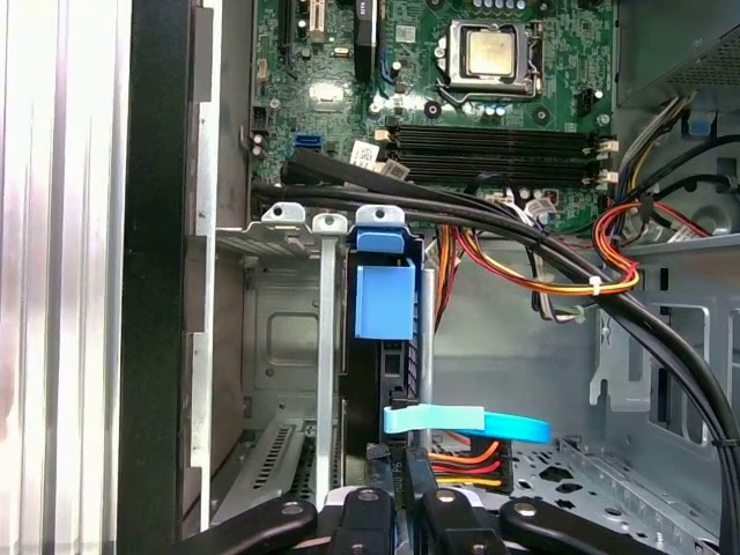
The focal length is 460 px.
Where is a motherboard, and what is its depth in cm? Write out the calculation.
Position in the image: (458, 91)
Edges: (253, 115), (609, 115)
Apparent size = 609 - 253 = 356 px
Physical size ~ 24.2 cm
Distance from the camera = focal length * physical size / apparent size = 460 * 24.2 / 356 = 31.3 cm
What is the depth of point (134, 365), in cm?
14.2
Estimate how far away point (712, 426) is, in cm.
19.6
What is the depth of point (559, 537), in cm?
9.0
